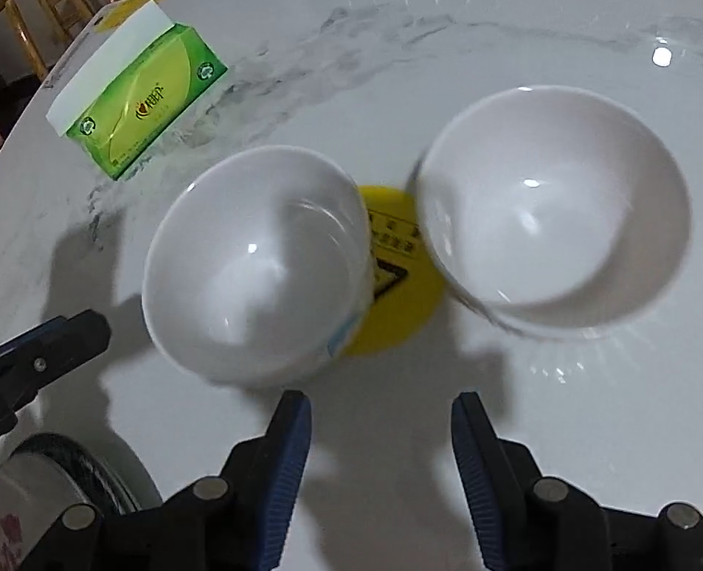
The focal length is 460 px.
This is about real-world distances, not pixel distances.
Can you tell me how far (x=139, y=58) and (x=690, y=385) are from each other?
42.2 cm

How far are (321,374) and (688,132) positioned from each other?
26.2cm

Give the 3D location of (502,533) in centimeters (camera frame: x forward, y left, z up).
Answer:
(6.8, -2.6, -4.4)

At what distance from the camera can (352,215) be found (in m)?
0.195

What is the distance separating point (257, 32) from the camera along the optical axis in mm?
362

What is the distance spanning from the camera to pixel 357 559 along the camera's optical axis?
0.190m

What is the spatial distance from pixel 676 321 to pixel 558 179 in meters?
0.097

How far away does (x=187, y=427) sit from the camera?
0.797 feet

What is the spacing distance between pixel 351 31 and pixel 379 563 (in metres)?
0.362

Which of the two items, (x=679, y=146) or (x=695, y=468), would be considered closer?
(x=695, y=468)

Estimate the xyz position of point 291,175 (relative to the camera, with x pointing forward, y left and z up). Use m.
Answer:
(0.217, 0.030, 0.054)

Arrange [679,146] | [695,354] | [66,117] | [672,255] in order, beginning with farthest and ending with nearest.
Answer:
[66,117]
[679,146]
[695,354]
[672,255]

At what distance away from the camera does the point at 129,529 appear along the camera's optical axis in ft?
0.229

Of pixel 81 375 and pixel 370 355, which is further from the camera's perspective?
pixel 81 375

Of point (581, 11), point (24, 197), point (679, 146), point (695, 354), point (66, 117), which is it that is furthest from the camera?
point (24, 197)

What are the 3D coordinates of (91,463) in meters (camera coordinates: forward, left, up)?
(0.221, 0.155, -0.104)

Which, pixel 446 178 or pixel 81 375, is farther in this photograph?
pixel 81 375

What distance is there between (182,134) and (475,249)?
0.252m

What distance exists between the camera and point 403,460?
0.202m

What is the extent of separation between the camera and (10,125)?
1.806 metres

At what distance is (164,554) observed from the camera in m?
0.059

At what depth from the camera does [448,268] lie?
16.6cm

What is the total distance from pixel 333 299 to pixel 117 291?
0.566 ft
